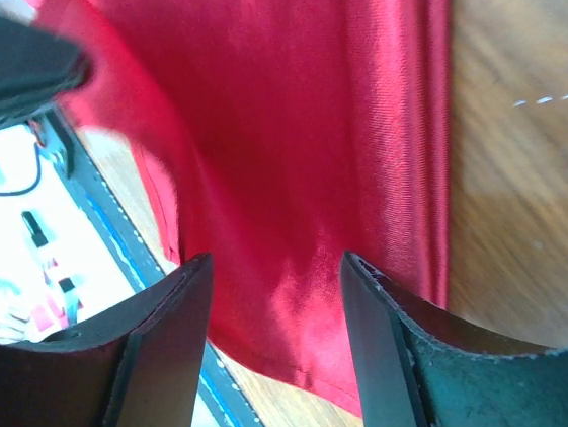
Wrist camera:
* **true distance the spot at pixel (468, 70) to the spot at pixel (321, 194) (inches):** 2.6
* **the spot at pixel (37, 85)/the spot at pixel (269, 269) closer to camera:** spot at pixel (37, 85)
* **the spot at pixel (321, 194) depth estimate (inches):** 6.0
